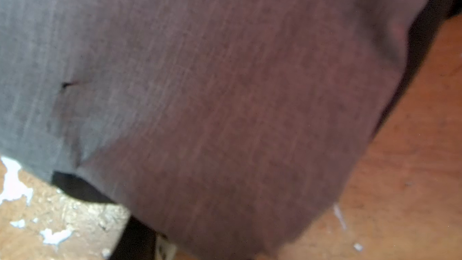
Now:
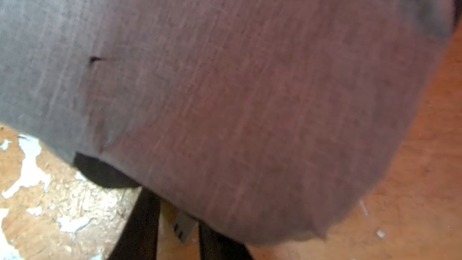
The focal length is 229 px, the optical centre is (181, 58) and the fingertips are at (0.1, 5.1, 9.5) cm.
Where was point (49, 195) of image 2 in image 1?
[31, 208]
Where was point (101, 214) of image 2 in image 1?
[82, 227]
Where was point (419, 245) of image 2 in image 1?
[396, 258]
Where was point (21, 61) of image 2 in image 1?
out of view
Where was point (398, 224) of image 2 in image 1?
[376, 237]
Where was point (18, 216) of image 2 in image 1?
[2, 228]
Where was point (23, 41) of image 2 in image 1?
out of view
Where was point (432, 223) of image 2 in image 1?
[409, 236]
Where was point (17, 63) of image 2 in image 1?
out of view
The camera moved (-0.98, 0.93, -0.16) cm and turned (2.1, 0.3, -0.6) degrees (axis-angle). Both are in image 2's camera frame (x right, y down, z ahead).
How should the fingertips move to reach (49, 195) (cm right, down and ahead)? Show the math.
Match in image 1: (31, 208)
Lens distortion: small
Without the rotation = (31, 208) rotated by (-2.1, -0.3, 0.6) degrees = (24, 219)
Parallax in x = 24 - 49 = -25 px
Pixels from centre = 24 - 181 = -157 px
Depth = (focal length × move right - pixels from centre × move ahead) / parallax = (229 × (-0.98) - (-157) × (-0.16)) / (-25) = (-224.42 - 25.12) / (-25) = -249.54 / (-25) = 10.0 cm
Right of the camera ≈ -5.8 cm
Down from the camera ≈ 5.6 cm
From the fingertips = (right, down, depth) - fingertips = (-5.8, 5.6, 10.0) - (0.1, 5.1, 9.5) = (-5.9, 0.5, 0.5) cm
Between the fingers? no
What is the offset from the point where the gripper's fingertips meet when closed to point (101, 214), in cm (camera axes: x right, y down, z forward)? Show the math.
Match in image 1: (82, 227)
Lens distortion: small
Without the rotation = (82, 227) rotated by (-2.1, -0.3, 0.6) degrees = (76, 240)
Parallax in y = 240 - 214 = 26 px
Pixels from centre = 240 - 58 = 182 px
Depth = (focal length × move down - pixels from centre × move ahead) / parallax = (229 × 0.93 - 182 × (-0.16)) / 26 = (212.97 - (-29.12)) / 26 = 242.09 / 26 = 9.3 cm
Right of the camera ≈ -3.3 cm
Down from the camera ≈ 5.9 cm
From the fingertips = (right, down, depth) - fingertips = (-3.3, 5.9, 9.3) - (0.1, 5.1, 9.5) = (-3.4, 0.8, -0.2) cm
Between the fingers? maybe
